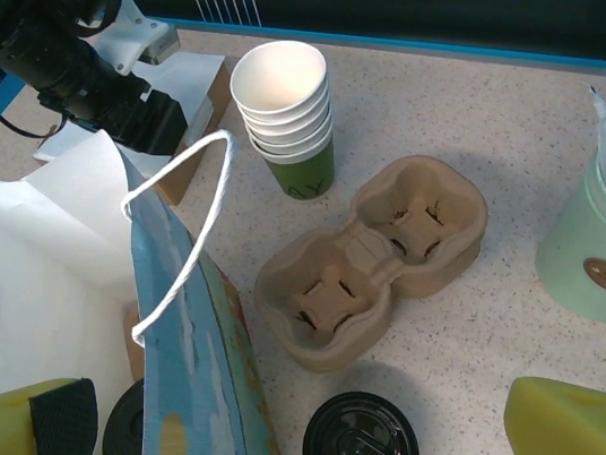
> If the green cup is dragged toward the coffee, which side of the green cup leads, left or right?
left
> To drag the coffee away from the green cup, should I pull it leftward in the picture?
yes
